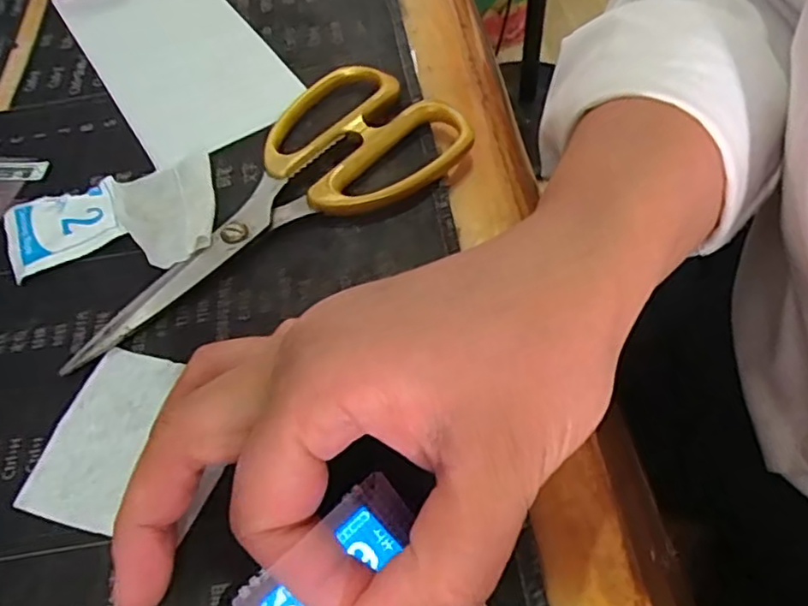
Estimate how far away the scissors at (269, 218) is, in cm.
26.8
